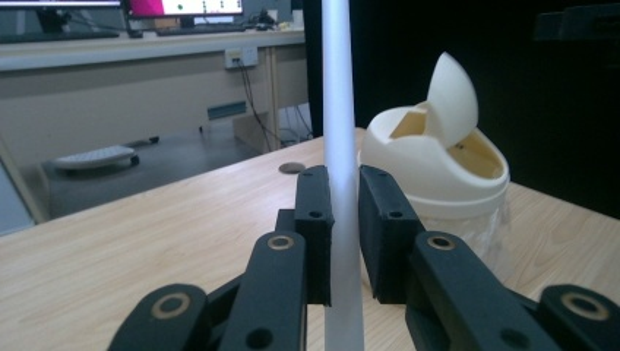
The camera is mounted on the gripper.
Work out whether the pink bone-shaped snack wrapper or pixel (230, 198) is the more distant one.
I don't see the pink bone-shaped snack wrapper anywhere in the frame.
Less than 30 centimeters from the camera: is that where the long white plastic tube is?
yes
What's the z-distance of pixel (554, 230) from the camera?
42 centimeters
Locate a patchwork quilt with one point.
I can't answer that: there isn't a patchwork quilt in the photo.
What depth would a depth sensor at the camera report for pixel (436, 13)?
89 centimeters
